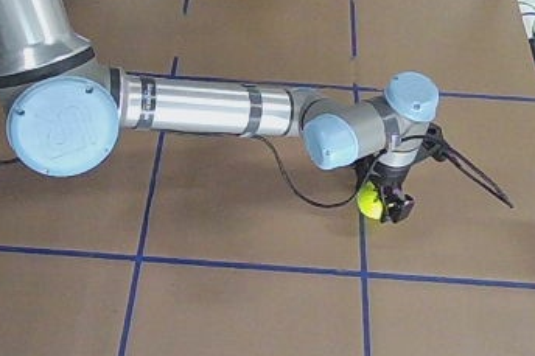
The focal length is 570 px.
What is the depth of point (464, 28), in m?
1.344
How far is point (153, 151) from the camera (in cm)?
114.8
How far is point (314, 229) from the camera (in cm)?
105.7
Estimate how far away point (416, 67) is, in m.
1.269
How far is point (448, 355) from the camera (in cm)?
93.3
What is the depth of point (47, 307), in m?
0.977
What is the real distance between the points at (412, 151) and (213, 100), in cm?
31.4
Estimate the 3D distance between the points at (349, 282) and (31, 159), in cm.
61.7
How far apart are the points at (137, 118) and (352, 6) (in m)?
0.744
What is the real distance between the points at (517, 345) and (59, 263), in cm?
78.5
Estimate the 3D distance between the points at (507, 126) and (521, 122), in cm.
3.3
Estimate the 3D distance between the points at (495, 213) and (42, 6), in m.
0.878
